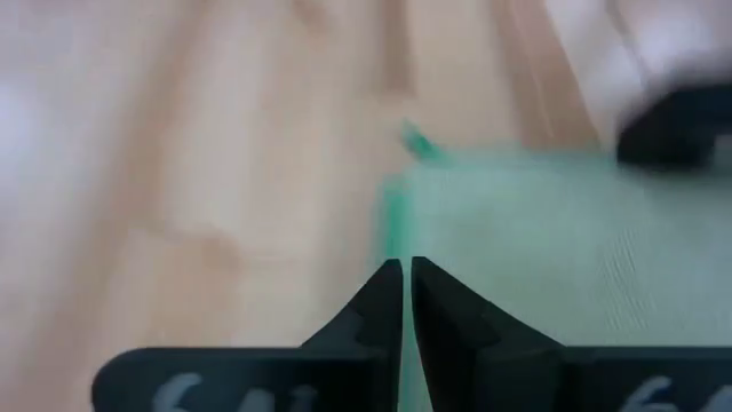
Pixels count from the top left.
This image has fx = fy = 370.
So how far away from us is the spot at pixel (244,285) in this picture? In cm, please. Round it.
15cm

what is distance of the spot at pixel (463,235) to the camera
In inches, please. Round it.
6in

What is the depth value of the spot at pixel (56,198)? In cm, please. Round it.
18cm

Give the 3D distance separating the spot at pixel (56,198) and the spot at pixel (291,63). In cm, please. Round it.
14cm

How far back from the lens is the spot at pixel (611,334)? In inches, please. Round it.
5in

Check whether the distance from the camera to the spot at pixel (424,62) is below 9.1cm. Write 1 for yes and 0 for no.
0

